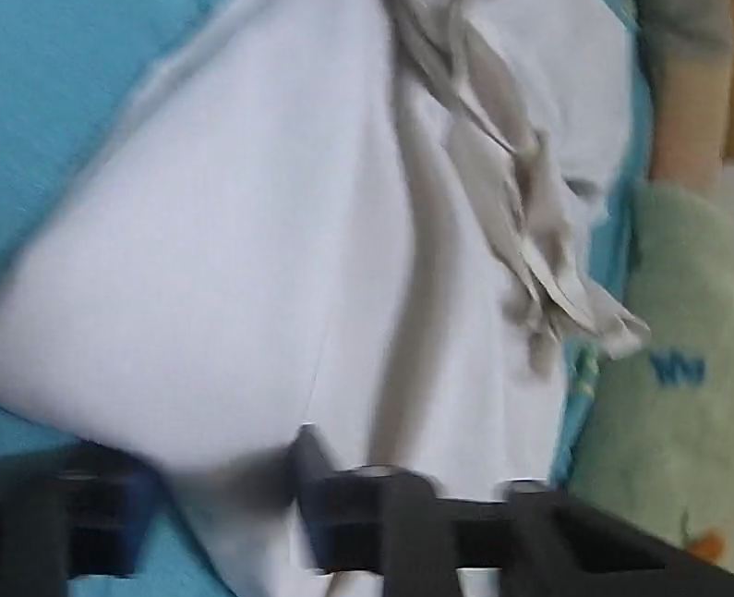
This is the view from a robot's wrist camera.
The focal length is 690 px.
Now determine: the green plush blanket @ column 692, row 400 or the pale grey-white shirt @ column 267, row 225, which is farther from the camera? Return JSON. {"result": "green plush blanket"}
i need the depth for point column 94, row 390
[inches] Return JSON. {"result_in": 4.8}
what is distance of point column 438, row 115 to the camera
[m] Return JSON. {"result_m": 0.212}
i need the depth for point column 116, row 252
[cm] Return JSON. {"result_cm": 13.0}
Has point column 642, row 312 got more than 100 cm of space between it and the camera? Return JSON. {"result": false}
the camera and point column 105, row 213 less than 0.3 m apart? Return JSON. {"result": true}
